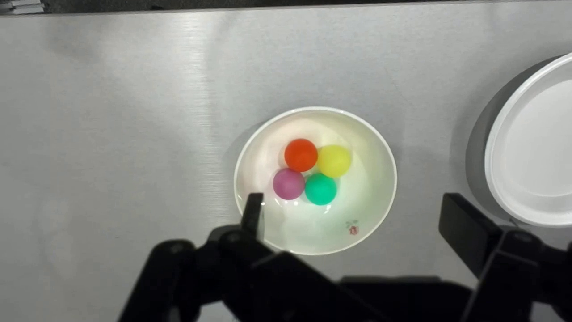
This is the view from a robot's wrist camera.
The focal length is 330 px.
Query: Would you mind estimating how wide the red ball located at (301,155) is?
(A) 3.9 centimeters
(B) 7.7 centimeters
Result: (A) 3.9 centimeters
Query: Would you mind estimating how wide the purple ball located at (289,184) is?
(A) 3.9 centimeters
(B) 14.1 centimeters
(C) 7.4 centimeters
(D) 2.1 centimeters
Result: (A) 3.9 centimeters
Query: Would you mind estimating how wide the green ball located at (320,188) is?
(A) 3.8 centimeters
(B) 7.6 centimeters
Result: (A) 3.8 centimeters
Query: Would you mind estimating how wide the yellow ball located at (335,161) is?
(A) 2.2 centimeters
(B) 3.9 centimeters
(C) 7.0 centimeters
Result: (B) 3.9 centimeters
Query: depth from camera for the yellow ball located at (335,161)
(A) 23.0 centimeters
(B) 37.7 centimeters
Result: (B) 37.7 centimeters
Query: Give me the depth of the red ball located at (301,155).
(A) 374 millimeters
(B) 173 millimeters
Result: (A) 374 millimeters
